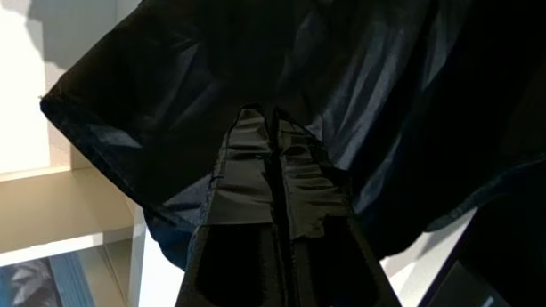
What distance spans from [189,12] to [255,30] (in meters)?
0.023

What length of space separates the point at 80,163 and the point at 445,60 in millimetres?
299

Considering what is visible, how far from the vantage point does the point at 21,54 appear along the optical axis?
34.2cm

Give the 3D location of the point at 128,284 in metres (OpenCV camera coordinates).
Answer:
(-0.098, 0.088, 0.377)

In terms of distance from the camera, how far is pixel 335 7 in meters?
0.191

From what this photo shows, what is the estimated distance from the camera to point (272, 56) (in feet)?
0.618

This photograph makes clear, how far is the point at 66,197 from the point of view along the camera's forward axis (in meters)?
0.399

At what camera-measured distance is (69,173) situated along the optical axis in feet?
1.369

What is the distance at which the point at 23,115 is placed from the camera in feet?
1.215

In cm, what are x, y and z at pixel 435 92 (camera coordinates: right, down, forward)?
(5.5, -2.1, 20.5)

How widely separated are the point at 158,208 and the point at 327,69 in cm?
6.9

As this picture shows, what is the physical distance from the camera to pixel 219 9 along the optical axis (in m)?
0.194

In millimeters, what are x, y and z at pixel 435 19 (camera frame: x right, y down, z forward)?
(53, -45, 198)

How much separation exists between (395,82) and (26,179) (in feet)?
0.994

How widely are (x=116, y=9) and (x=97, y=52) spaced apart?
18.9 centimetres

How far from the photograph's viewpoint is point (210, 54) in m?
0.188

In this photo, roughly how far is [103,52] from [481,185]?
126 mm

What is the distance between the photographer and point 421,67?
200mm
